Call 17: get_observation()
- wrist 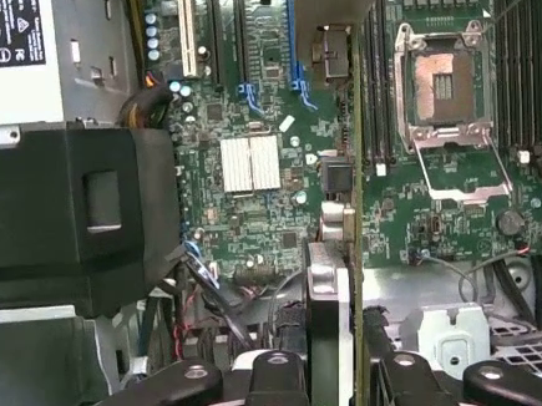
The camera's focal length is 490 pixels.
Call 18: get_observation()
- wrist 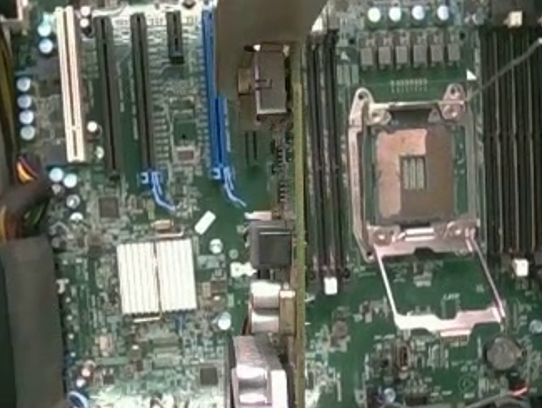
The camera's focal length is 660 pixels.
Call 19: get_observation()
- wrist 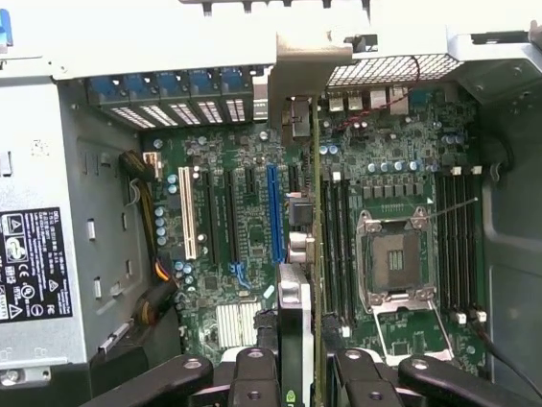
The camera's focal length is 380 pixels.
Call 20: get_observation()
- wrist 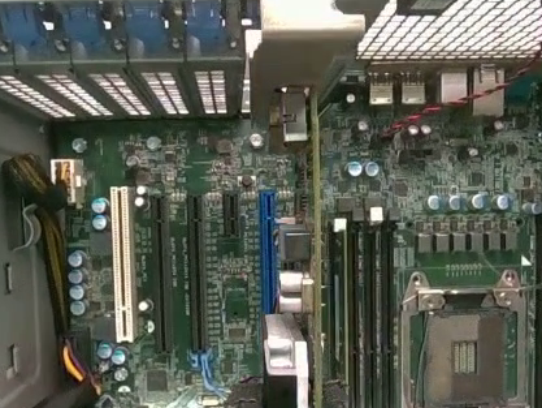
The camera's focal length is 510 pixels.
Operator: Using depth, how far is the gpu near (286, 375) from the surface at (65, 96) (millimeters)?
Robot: My estimate is 168 mm.
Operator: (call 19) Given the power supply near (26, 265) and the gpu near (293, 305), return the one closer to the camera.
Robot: Closer: the gpu
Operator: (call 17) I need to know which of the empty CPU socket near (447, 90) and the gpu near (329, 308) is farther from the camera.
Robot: The empty CPU socket is further.
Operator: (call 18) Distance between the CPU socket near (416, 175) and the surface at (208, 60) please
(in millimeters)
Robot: I get 139 mm.
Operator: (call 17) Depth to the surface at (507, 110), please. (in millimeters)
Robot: Close to 379 mm.
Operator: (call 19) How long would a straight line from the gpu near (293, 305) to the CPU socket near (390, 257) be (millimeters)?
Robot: The distance is about 264 mm.
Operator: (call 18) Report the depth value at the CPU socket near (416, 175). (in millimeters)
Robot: The camera is 401 mm from the CPU socket near (416, 175).
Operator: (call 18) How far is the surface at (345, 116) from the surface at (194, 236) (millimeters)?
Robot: My estimate is 114 mm.
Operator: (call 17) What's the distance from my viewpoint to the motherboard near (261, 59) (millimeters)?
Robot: It's about 378 mm away.
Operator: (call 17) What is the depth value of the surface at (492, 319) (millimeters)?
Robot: Maybe 416 mm.
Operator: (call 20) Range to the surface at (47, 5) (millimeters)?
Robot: Approximately 177 mm.
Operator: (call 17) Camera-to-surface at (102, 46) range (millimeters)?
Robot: Maybe 307 mm.
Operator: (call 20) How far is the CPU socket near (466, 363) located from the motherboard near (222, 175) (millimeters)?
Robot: That's roughly 182 mm.
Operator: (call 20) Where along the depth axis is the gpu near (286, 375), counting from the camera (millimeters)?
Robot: The camera is 126 mm from the gpu near (286, 375).
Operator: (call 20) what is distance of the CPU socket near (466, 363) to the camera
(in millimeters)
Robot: Approximately 301 mm.
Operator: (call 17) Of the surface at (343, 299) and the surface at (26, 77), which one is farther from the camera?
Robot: I'd go with the surface at (26, 77).
